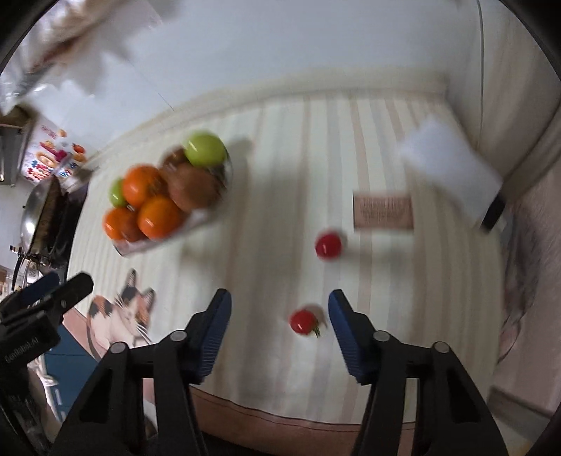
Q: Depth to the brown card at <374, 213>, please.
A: 24 cm
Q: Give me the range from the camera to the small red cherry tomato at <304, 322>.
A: 20 cm
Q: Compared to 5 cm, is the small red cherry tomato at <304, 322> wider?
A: No
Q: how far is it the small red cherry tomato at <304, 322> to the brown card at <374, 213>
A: 15 cm
